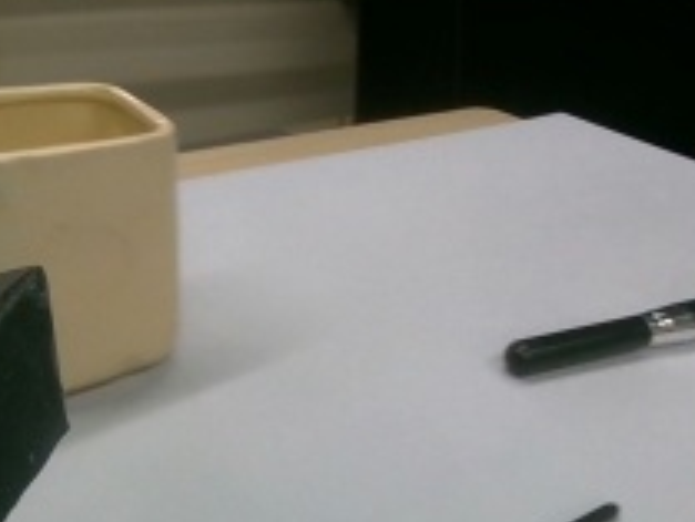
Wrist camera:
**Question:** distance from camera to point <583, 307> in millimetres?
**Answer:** 401 mm

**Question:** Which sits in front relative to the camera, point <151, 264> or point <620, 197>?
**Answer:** point <151, 264>

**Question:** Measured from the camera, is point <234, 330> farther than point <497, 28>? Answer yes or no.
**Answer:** no

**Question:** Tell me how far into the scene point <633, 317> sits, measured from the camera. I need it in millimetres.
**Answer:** 363 mm

